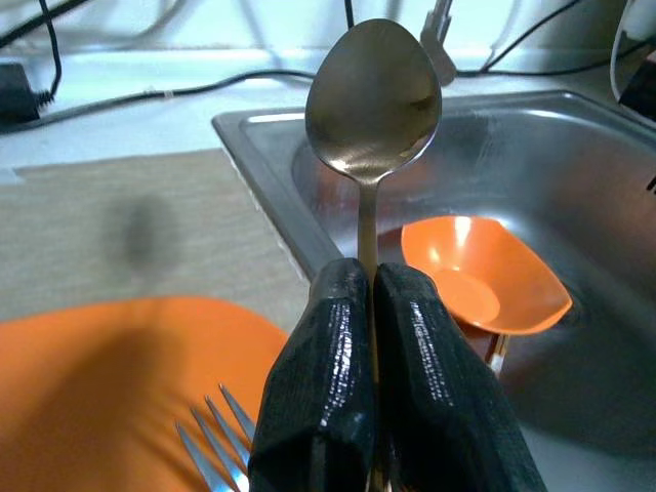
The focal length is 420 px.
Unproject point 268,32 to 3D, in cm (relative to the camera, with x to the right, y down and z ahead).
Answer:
(-6.8, -23.4, 44.5)

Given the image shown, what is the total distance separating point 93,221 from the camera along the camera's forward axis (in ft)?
0.85

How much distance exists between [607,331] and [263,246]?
487 mm

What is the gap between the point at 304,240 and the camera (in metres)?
0.28

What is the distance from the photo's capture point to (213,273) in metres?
0.24

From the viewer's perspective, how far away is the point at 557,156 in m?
0.57

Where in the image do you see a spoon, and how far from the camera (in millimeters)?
[373, 104], 127 millimeters

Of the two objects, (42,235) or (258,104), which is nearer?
(42,235)

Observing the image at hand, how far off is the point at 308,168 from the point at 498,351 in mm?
296

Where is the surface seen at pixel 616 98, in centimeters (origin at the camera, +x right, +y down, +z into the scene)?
(41.4, -21.8, 59.7)

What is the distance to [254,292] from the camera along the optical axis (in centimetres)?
23.4

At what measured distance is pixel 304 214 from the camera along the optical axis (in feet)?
0.98

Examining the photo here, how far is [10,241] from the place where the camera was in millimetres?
237

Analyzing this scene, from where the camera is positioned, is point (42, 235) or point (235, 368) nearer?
point (235, 368)

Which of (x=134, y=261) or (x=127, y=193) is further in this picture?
(x=127, y=193)

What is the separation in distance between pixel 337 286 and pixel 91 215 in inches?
9.39

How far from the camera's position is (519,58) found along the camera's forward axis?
634 mm
